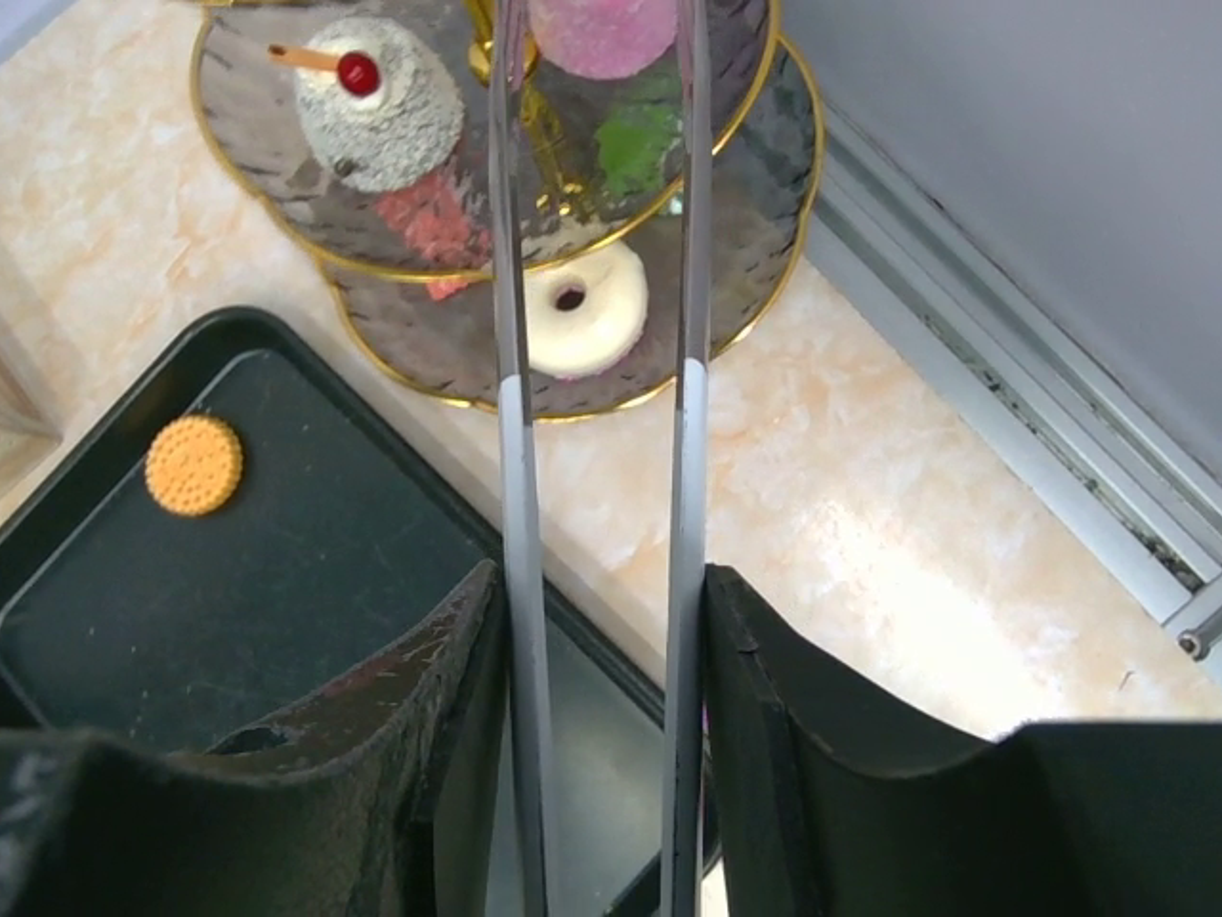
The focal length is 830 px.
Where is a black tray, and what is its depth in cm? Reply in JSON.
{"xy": [132, 621], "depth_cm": 40.1}
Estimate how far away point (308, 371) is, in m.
0.399
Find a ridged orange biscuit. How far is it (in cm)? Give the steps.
Location: (193, 457)
Edges: (193, 415), (193, 516)
Size in the image = 516 − 415 = 101 px
Physical size ≈ 4.9 cm
Distance from the camera = focal length × physical size / size in the image = 830 × 4.9 / 101 = 40.3 cm
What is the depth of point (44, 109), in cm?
45.4
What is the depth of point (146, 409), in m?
0.401
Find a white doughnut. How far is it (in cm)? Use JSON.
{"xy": [583, 295], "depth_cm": 36.9}
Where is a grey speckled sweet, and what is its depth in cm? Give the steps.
Location: (384, 134)
Edges: (318, 159), (429, 49)
Size in the image = √((429 − 318)² + (159 − 49)²) = 156 px
Physical size ≈ 5.1 cm
Distance from the camera = focal length × physical size / size in the image = 830 × 5.1 / 156 = 27.1 cm
